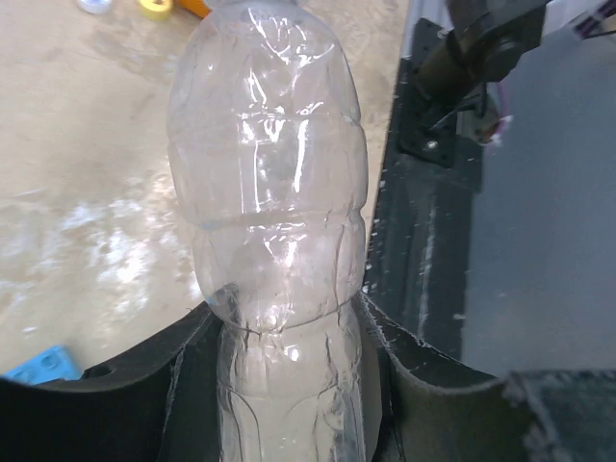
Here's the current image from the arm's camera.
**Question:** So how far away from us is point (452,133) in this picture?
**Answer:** Seen from the camera, point (452,133) lies at a depth of 431 mm.

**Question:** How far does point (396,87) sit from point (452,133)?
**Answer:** distance from point (452,133) to point (396,87) is roughly 85 mm

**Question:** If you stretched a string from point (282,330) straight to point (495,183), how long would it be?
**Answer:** Measured in 3D, the distance from point (282,330) to point (495,183) is 418 mm.

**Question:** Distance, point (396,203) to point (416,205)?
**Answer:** The distance from point (396,203) to point (416,205) is 23 mm.

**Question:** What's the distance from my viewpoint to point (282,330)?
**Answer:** The camera is separated from point (282,330) by 88 mm.

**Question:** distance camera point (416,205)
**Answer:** From the look of it, point (416,205) is 389 mm from the camera.

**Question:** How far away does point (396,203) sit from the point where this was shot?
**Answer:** The range from the camera to point (396,203) is 382 mm.

